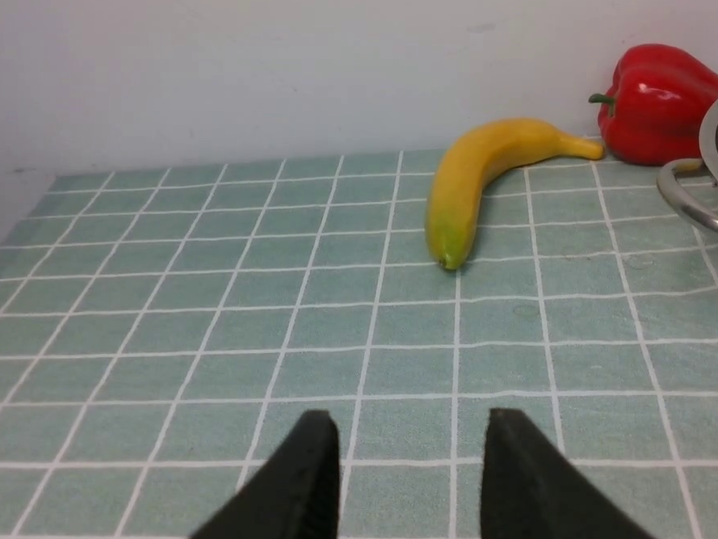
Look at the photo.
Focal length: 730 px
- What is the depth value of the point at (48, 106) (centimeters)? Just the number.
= 61
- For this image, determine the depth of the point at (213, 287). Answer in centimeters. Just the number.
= 47
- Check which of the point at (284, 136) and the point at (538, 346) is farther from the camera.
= point at (284, 136)
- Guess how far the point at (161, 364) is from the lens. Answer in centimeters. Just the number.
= 41
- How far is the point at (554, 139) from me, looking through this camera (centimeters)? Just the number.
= 54
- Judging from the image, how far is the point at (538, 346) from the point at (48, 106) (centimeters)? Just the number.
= 45
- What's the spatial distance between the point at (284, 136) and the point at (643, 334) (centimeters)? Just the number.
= 34
